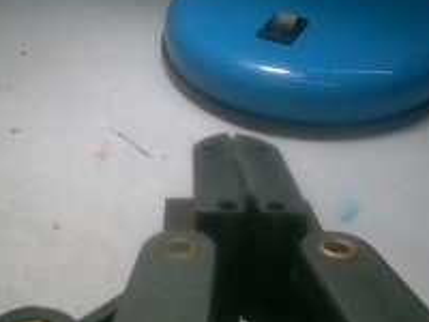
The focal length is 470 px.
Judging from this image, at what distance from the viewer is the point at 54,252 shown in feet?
0.501

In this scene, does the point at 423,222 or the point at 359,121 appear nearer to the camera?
the point at 423,222

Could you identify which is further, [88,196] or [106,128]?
[106,128]

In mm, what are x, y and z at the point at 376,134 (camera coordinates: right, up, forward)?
(64, 11, 189)

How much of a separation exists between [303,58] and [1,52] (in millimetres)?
160

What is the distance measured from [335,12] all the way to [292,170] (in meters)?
0.080

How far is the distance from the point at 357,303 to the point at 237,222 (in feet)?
0.075

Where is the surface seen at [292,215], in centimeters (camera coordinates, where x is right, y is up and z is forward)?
(1.2, -0.8, 7.3)

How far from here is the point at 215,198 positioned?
3.03 inches

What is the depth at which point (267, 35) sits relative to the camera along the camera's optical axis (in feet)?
0.636

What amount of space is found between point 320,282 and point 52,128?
0.163 meters

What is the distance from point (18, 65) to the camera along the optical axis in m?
0.233

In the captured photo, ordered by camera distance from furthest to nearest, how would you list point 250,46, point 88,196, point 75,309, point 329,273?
point 250,46 > point 88,196 > point 75,309 > point 329,273

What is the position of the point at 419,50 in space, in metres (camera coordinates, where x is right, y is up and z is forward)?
(0.080, 0.043, 0.186)

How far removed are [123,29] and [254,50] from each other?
97 mm

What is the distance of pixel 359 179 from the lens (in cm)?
17.2

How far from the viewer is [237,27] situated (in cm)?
20.3

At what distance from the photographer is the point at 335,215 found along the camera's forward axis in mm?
161

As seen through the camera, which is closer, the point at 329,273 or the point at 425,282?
the point at 329,273

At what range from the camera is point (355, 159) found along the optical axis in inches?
7.05

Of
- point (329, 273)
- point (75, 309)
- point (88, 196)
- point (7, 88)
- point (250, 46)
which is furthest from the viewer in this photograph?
point (7, 88)

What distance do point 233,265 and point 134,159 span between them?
114 millimetres

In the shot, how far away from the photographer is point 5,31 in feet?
0.847
